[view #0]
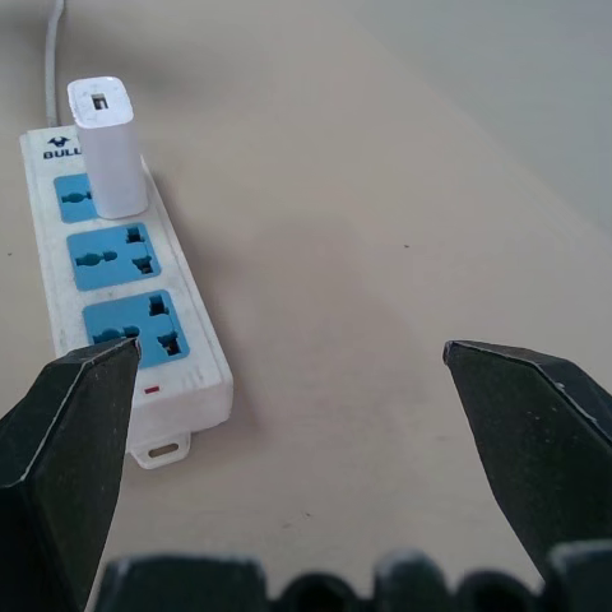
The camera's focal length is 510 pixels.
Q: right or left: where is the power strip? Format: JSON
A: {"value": "left"}
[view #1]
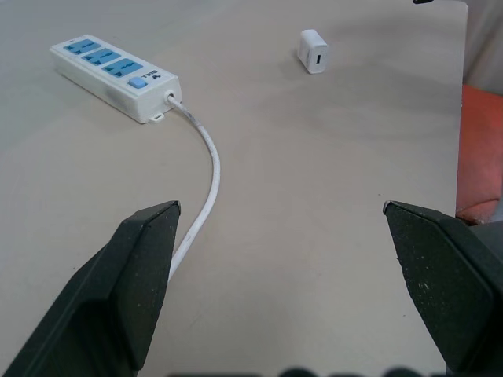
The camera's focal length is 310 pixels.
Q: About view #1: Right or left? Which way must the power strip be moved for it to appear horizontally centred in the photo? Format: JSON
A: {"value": "right"}
